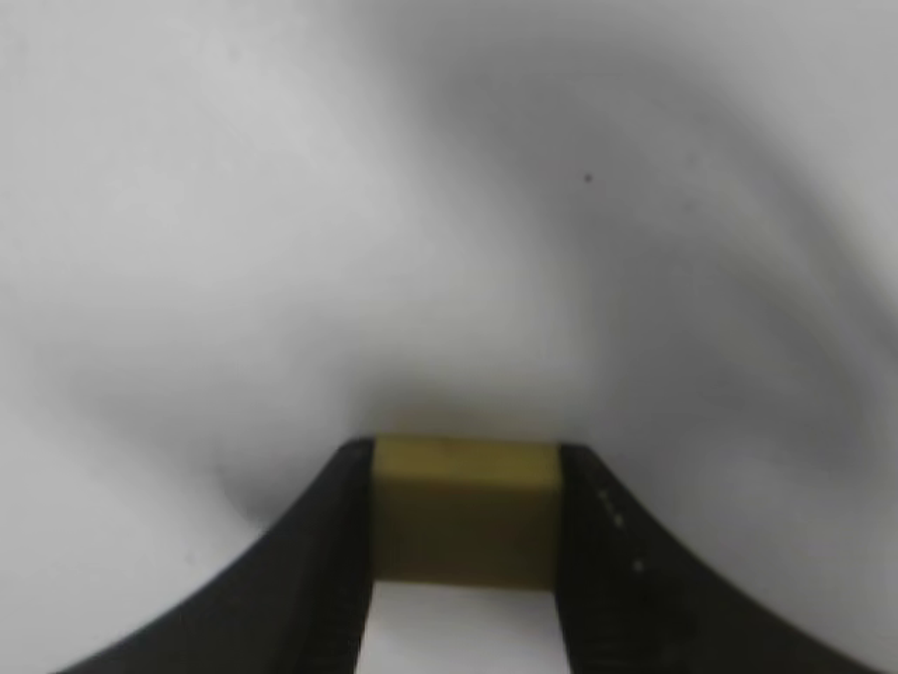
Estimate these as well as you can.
Operator: Tell me the width of the yellow eraser in the real world. Roughly is fine.
Robot: about 3 centimetres
Operator: How far is the yellow eraser from me, looking through this camera? Roughly is fine.
Robot: about 10 centimetres
